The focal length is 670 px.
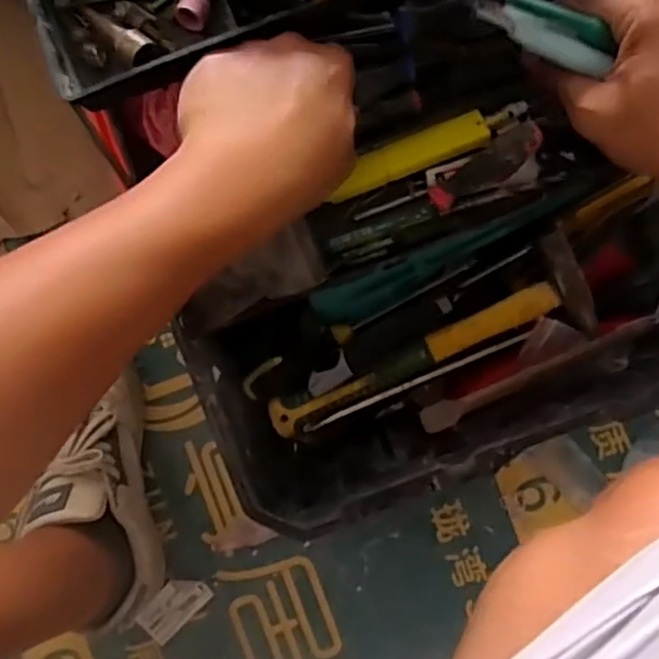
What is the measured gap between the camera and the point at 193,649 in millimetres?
650

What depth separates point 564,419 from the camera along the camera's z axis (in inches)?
19.96

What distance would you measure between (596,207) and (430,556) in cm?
35.4

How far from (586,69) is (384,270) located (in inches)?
8.77

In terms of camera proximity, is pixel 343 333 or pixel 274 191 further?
pixel 343 333

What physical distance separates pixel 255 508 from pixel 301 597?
0.597 ft

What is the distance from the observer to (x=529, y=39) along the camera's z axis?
0.372m

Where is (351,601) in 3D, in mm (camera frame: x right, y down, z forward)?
(22, 263, 645)

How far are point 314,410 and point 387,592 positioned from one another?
0.218m

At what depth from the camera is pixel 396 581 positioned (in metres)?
0.644

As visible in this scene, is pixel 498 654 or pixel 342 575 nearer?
pixel 498 654

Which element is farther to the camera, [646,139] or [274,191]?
[646,139]

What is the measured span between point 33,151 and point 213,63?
35.8 centimetres

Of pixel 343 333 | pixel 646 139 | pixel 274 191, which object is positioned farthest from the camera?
pixel 343 333

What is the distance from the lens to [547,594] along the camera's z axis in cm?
34.6

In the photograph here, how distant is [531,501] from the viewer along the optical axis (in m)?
0.635

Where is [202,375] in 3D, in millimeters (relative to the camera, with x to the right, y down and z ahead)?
(-98, 36, 518)

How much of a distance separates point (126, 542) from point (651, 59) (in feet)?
1.653

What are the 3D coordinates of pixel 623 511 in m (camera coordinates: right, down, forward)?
(0.155, 0.096, 0.351)

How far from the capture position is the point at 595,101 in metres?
0.372

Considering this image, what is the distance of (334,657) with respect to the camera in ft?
2.115

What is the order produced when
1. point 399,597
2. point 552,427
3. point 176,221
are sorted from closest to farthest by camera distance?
point 176,221 → point 552,427 → point 399,597

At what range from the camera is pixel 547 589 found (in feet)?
1.142
